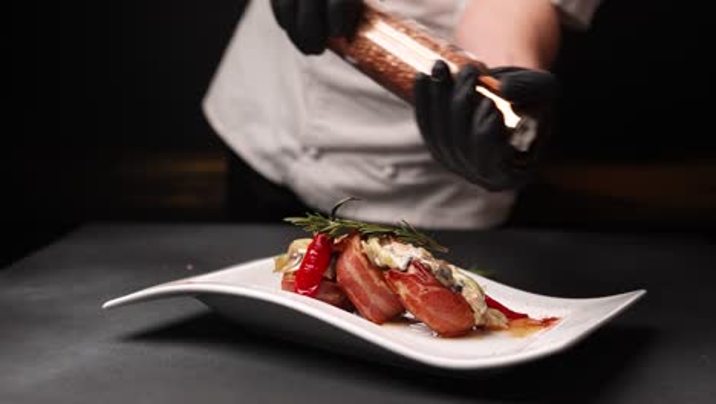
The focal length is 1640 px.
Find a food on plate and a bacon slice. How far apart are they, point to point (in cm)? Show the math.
Food on plate: at (390, 277), depth ≈ 100.9 cm
Bacon slice: at (432, 300), depth ≈ 98.2 cm
Difference in the image plane ≈ 2.7 cm
Depth difference = 100.9 − 98.2 = 2.7 cm
Straight-line distance = √(difference in the image plane² + depth difference²) = √(2.7² + 2.7²) = 3.8 cm
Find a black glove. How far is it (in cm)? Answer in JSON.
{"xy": [478, 121], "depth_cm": 118.5}
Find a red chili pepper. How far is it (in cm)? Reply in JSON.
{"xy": [314, 265], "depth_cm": 102.7}
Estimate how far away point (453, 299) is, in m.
0.984
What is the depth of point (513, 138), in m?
1.181
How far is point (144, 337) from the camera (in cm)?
102.3
